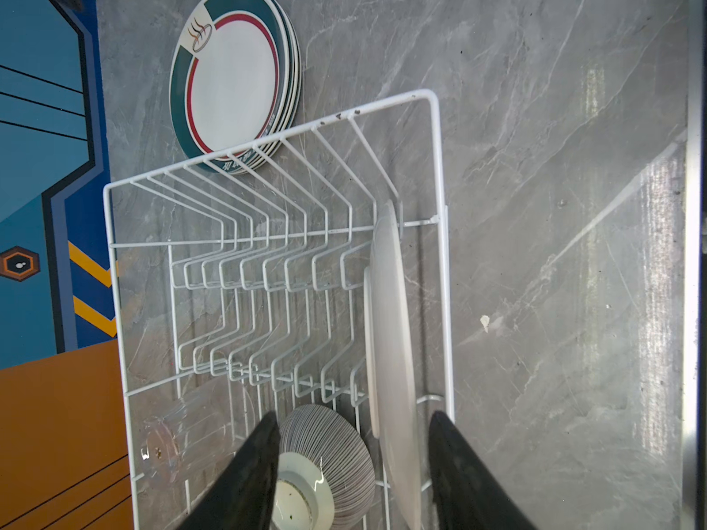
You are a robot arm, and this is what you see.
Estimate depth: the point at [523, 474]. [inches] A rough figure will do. about 10 in
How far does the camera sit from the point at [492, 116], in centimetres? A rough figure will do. about 24 cm
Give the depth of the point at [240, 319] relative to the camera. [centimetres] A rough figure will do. about 38 cm
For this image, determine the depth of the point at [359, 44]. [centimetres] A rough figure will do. about 28 cm
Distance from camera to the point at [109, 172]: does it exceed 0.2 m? yes
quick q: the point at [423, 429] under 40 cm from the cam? yes
